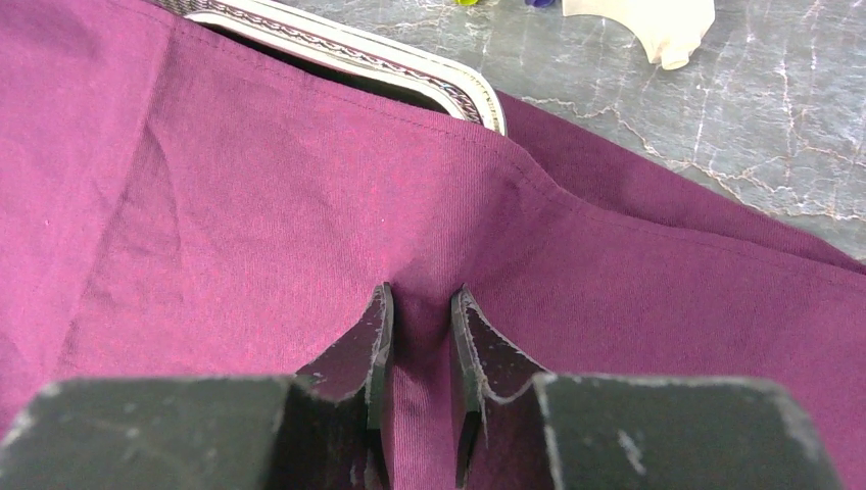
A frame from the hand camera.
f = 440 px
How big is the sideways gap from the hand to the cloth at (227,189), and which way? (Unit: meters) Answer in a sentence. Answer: Taken left-right from the claw, the cloth at (227,189) is located 0.086 m to the left.
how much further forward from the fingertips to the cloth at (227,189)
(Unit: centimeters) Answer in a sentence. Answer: The remaining forward travel before the fingers are even with the cloth at (227,189) is 5.7 cm.
